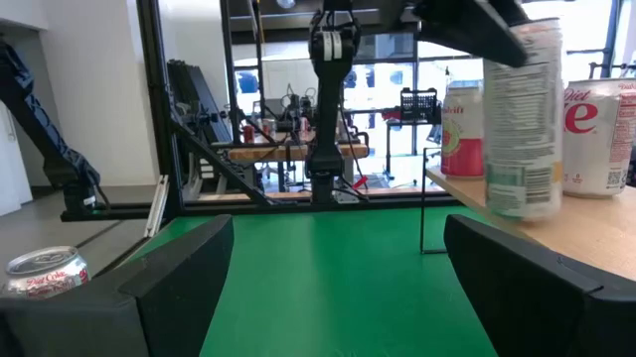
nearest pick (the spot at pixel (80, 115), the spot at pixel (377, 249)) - the spot at pixel (377, 249)
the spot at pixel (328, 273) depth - 54.0 cm
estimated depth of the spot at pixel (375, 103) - 417.1 cm
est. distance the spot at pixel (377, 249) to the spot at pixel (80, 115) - 425.0 cm
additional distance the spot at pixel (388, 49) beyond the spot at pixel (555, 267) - 404.6 cm
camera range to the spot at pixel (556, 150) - 24.2 cm
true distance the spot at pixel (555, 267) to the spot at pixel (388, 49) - 446.1 cm
